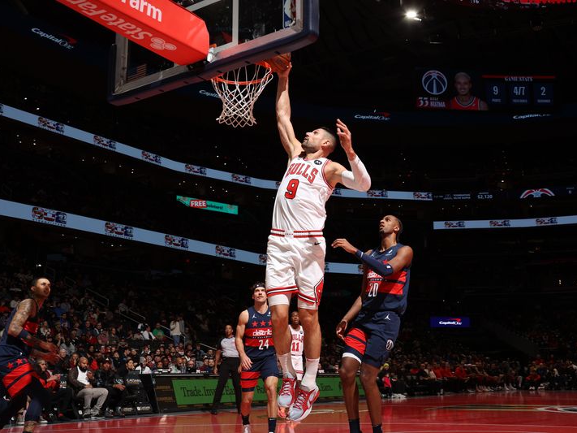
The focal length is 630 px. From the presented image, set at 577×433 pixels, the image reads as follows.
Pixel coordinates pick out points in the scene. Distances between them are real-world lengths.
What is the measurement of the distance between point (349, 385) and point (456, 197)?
3520 centimetres

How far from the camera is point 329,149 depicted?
614 centimetres

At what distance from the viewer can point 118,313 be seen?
26.6 m

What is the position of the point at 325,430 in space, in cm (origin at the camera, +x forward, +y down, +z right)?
(958, 325, 57)

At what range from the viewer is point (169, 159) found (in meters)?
32.9

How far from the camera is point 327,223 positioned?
41043 millimetres

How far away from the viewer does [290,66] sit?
274 inches

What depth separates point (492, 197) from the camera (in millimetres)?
40080

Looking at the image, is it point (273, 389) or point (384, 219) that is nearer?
point (384, 219)

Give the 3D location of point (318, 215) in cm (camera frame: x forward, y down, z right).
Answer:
(583, -1, 28)

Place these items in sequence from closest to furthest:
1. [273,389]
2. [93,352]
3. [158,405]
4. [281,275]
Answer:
[281,275] → [273,389] → [158,405] → [93,352]

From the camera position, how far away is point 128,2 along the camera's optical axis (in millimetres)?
6663

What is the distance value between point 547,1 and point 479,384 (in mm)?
16956

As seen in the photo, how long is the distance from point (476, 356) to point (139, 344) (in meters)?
20.3

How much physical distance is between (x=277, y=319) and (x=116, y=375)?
11370 millimetres

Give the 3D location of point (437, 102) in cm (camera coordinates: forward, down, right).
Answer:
(3659, -660, 863)

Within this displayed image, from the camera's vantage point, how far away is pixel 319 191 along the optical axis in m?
5.88

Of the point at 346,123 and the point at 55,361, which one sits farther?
the point at 346,123

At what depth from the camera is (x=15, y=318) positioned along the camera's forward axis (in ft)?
23.3

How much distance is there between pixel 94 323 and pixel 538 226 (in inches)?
1121

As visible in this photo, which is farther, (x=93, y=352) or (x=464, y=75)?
(x=464, y=75)

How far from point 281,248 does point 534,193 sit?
3755 cm

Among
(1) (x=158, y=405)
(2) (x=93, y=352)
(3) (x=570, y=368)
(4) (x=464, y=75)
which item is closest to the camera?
(1) (x=158, y=405)
